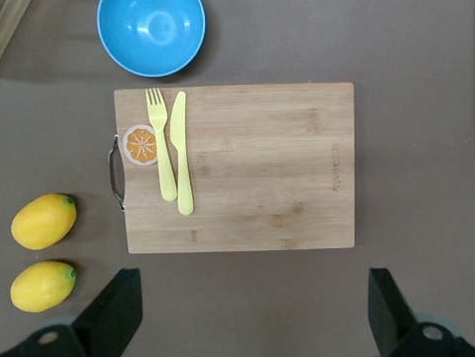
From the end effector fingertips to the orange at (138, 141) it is 41.8 centimetres.
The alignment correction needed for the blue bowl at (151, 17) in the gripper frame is 16.2 centimetres to the left and 18.3 centimetres up.
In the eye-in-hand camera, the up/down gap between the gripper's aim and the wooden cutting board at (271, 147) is 0.7 centimetres up.
